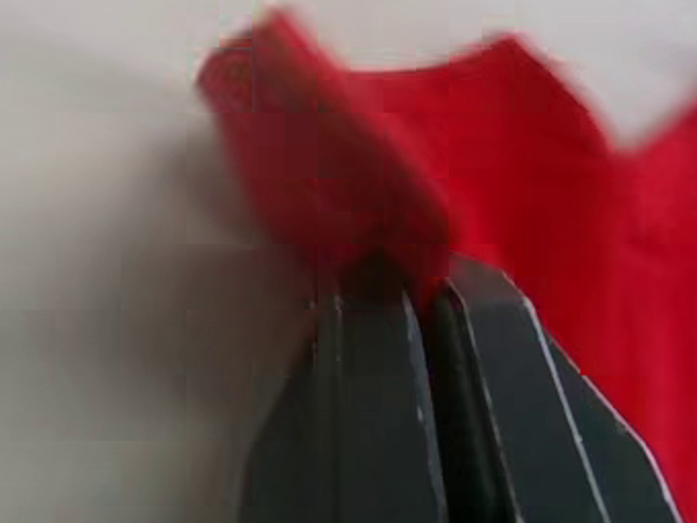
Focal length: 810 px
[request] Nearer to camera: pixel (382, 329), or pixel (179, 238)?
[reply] Measured from the camera, the closer of pixel (382, 329) and pixel (179, 238) is pixel (382, 329).
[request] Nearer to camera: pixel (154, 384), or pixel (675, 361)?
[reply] Measured from the camera, the closer of pixel (154, 384) and pixel (675, 361) is pixel (154, 384).
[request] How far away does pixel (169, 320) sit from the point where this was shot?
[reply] Seen from the camera, pixel (169, 320) lies at a depth of 9.4 centimeters.
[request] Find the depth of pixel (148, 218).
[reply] From the look of it, pixel (148, 218) is 9.8 centimeters from the camera.
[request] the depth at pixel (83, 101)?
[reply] The z-distance from the camera to pixel (83, 101) is 9.8 centimeters.
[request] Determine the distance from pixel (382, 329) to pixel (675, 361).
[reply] Measured in 3D, the distance from pixel (382, 329) to pixel (675, 361) is 7.5 centimeters.
